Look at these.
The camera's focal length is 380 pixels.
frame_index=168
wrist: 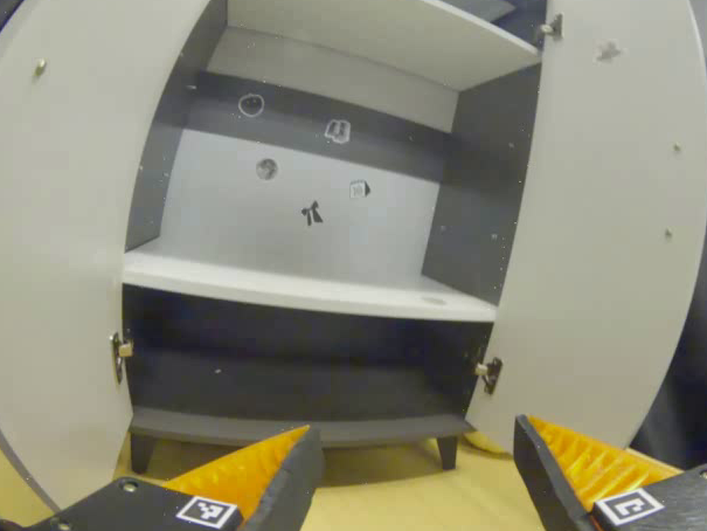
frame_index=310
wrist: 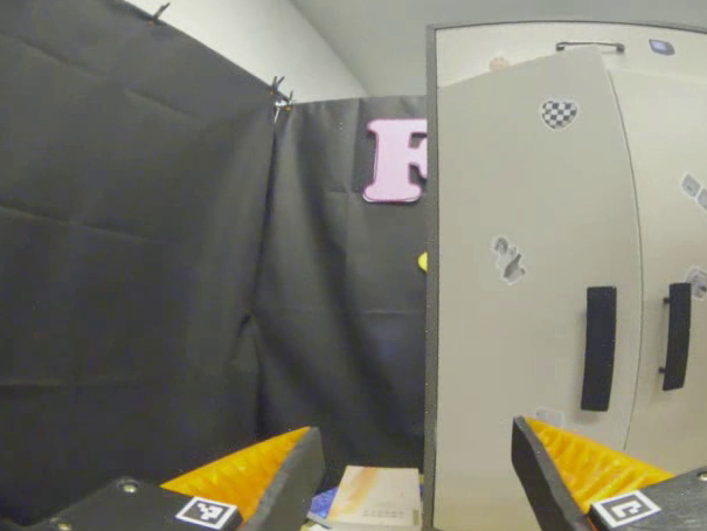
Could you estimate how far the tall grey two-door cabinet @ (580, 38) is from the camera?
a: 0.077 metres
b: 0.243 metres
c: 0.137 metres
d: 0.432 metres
d

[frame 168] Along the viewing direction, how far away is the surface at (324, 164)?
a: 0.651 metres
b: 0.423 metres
a

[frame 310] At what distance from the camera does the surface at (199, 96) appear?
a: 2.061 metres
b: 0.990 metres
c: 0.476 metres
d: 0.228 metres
b

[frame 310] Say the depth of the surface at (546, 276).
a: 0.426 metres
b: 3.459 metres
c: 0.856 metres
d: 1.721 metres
a

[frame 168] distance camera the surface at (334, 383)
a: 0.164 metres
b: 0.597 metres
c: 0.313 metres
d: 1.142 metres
b

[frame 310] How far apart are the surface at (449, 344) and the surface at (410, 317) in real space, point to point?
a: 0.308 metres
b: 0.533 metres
b

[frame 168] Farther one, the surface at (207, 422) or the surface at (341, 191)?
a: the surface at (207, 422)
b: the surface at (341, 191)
b

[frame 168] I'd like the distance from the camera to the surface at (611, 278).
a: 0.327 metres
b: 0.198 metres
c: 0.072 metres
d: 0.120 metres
a

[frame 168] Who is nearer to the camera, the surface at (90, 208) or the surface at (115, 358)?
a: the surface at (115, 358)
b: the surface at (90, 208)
b

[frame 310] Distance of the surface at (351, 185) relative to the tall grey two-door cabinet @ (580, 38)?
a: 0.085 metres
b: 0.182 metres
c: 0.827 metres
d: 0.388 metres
c

